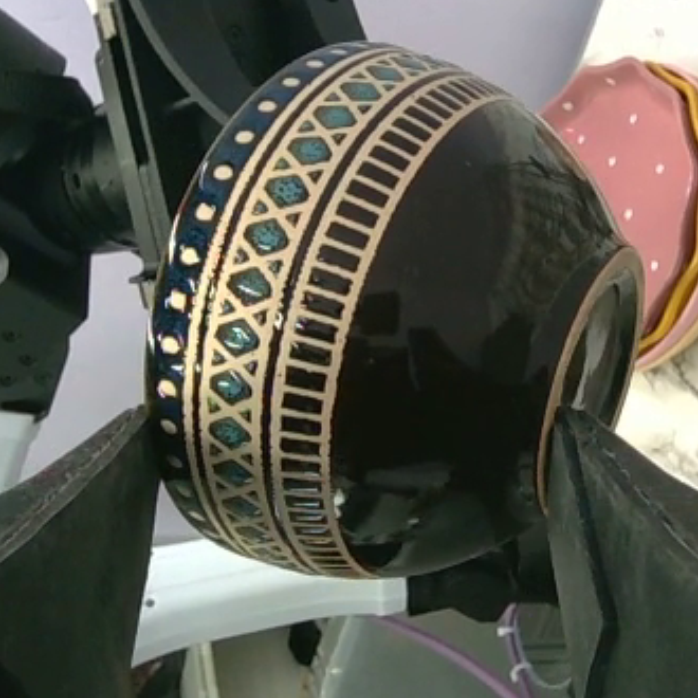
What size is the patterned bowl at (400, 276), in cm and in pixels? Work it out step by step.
Real span ≈ 9.0 cm
Edge pixels: (318, 573), (471, 76)
Span in the image = √((471 - 318)² + (573 - 76)²) = 520 px
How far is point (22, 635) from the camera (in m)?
0.09
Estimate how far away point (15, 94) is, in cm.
27.5
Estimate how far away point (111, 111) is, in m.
0.24
